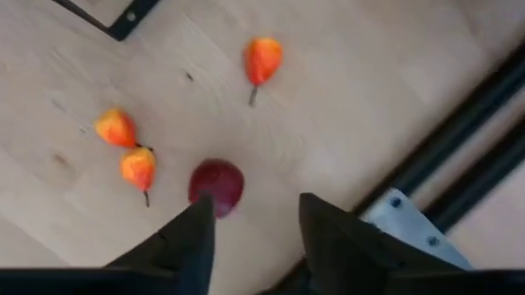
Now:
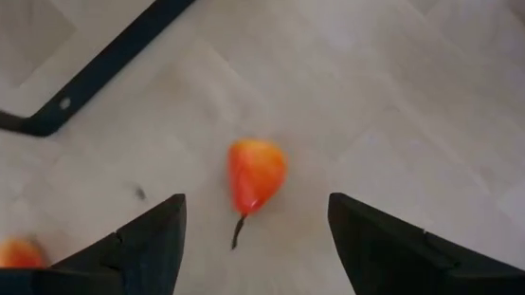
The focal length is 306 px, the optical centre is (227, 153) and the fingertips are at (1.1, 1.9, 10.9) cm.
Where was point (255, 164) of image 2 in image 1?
[265, 54]
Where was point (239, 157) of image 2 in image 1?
[254, 52]
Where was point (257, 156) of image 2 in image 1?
[265, 50]
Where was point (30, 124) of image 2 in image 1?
[111, 30]
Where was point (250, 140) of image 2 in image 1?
[261, 40]
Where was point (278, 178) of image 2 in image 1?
[278, 62]
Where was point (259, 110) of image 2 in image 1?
[263, 19]
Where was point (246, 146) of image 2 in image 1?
[259, 44]
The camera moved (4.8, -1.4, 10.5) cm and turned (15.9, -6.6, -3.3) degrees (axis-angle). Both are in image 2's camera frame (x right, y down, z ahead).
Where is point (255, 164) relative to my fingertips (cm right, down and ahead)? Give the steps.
Match in image 1: (265, 54)
Lens distortion: small
With the camera's turn undone = (265, 54) rotated by (-15.9, 6.6, 3.3) degrees = (302, 144)
Parallax in x = 302 - 255 = 47 px
Pixels from centre = 302 - 227 = 75 px
Depth = (focal length × move right - pixels from centre × move ahead) / parallax = (306 × 4.8 - 75 × 10.5) / 47 = (1468.8 - 787.5) / 47 = 681.3 / 47 = 14.5 cm
Right of the camera = (x - centre x) × depth / focal length = (255 - 227) × 14.5 / 306 = 1.3 cm
Down from the camera = (y - centre y) × depth / focal length = (164 - 153) × 14.5 / 306 = 0.5 cm
From the fingertips = (right, down, depth) - fingertips = (1.3, 0.5, 14.5) - (1.1, 1.9, 10.9) = (0.2, -1.4, 3.6) cm
Between the fingers? no
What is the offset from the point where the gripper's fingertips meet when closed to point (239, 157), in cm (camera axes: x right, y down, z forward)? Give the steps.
Match in image 1: (254, 52)
Lens distortion: small
With the camera's turn undone = (254, 52) rotated by (-15.9, 6.6, 3.3) degrees = (291, 142)
Parallax in x = 291 - 239 = 52 px
Pixels from centre = 291 - 227 = 64 px
Depth = (focal length × move right - pixels from centre × move ahead) / parallax = (306 × 4.8 - 64 × 10.5) / 52 = (1468.8 - 672) / 52 = 796.8 / 52 = 15.3 cm
Right of the camera = (x - centre x) × depth / focal length = (239 - 227) × 15.3 / 306 = 0.6 cm
Down from the camera = (y - centre y) × depth / focal length = (157 - 153) × 15.3 / 306 = 0.2 cm
From the fingertips = (right, down, depth) - fingertips = (0.6, 0.2, 15.3) - (1.1, 1.9, 10.9) = (-0.5, -1.7, 4.4) cm
Between the fingers? no
